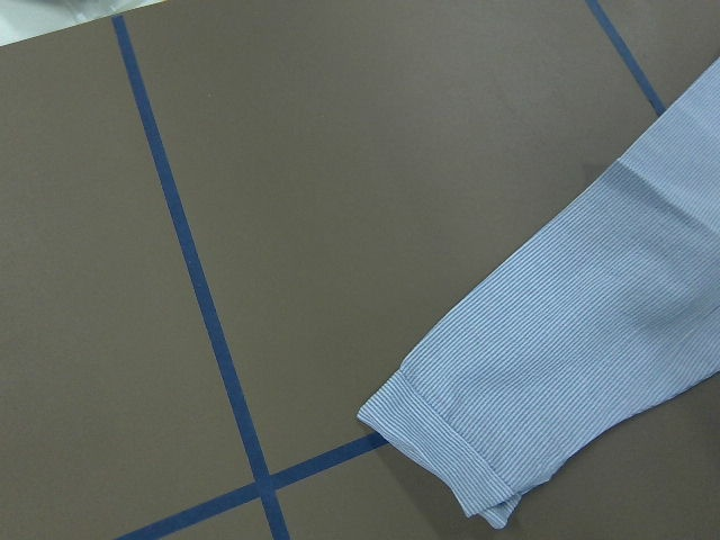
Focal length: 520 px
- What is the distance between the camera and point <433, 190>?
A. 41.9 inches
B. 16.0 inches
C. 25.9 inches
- B.
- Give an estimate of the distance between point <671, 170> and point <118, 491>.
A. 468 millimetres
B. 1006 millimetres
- A.
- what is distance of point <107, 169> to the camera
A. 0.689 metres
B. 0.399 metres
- B.
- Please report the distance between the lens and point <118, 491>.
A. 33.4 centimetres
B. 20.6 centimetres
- A.
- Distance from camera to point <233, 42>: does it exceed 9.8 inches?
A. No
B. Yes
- B.
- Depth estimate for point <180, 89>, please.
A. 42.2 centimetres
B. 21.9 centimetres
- A.
